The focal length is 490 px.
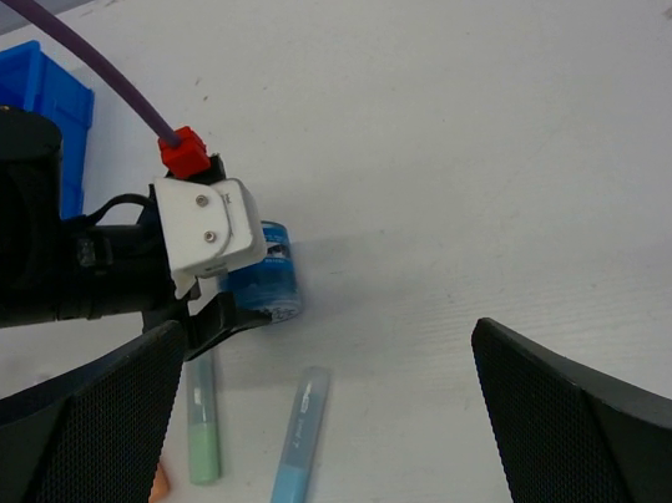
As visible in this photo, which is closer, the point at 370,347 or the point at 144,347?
the point at 144,347

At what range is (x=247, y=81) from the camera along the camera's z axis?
51.4 cm

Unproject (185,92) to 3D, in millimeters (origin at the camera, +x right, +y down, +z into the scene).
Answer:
(-165, -174, 537)

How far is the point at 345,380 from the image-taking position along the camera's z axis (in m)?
0.38

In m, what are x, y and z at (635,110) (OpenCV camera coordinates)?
(0.232, -0.110, 0.380)

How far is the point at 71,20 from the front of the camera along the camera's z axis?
64.6 centimetres

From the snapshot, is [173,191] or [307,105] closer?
[173,191]

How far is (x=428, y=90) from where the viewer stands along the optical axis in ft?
1.45

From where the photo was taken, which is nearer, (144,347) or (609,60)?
(144,347)

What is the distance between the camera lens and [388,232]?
1.350ft

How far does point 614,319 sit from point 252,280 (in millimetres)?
259

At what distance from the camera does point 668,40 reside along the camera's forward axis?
388mm

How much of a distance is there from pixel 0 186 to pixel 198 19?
432 mm

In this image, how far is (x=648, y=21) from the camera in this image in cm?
39.8

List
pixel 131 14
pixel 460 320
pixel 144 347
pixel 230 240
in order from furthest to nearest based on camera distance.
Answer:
pixel 131 14
pixel 460 320
pixel 230 240
pixel 144 347

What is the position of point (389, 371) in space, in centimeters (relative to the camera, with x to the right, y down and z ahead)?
(4.1, 9.3, 37.6)

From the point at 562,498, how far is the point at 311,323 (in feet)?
1.06

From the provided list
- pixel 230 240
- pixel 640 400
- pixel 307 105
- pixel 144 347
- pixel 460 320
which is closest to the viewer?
pixel 640 400

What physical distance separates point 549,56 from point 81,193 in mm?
488

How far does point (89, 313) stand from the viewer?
27.7 centimetres

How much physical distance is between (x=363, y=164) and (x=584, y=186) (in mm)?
179

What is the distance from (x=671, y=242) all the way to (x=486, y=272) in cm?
12.7

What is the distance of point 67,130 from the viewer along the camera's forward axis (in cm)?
53.5
